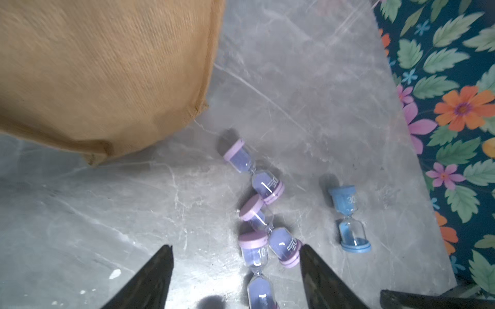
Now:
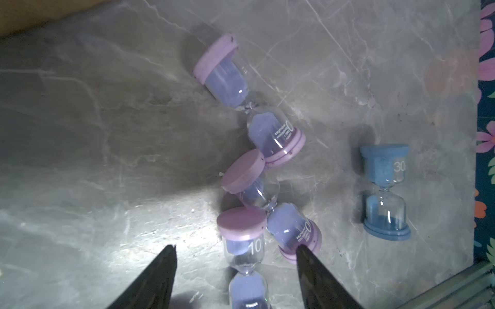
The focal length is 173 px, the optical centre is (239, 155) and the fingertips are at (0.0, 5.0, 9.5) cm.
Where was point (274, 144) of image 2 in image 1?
[267, 190]
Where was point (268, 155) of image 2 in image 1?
[265, 197]
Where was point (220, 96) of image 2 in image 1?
[236, 166]
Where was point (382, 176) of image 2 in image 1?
[344, 207]
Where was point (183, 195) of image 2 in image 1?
[216, 224]
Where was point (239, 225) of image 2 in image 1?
[251, 238]
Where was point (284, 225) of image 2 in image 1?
[279, 241]
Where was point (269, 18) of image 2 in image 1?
[260, 121]
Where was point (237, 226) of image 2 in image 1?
[249, 239]
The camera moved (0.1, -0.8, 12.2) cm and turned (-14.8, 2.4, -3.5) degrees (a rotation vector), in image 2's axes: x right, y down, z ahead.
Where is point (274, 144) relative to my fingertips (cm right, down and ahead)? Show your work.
Same point in image 1: (267, 190)
Lens distortion: small
With the camera's turn undone = (267, 190) rotated by (14.8, -2.4, 3.5) degrees = (258, 146)
Disparity in x = 258 - 274 = -16 px
Pixels from centre = 258 - 239 = 19 px
Depth = (focal length · move right - pixels from centre · move ahead) / disparity = (173 · 0.1 - 19 · 12.2) / (-16) = (17.3 - 231.8) / (-16) = -214.5 / (-16) = 13.4 cm
Right of the camera = (x - centre x) · depth / focal length = (274 - 239) · 13.4 / 173 = 2.7 cm
Down from the camera = (y - centre y) · depth / focal length = (144 - 155) · 13.4 / 173 = -0.9 cm
From the fingertips = (right, down, depth) - fingertips = (2.7, -0.9, 13.4) - (0.0, 5.0, 9.5) = (2.7, -5.9, 3.9) cm
Between the fingers? no
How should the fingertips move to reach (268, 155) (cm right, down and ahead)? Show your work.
Same point in image 1: (265, 197)
Lens distortion: small, but non-square pixels can throw off triangulation
Depth by eye ≈ 14.6 cm
Right of the camera = (x - centre x) · depth / focal length = (268 - 239) · 14.6 / 173 = 2.4 cm
Down from the camera = (y - centre y) · depth / focal length = (155 - 155) · 14.6 / 173 = 0.0 cm
From the fingertips = (right, down, depth) - fingertips = (2.4, 0.0, 14.6) - (0.0, 5.0, 9.5) = (2.4, -5.0, 5.1) cm
Between the fingers? no
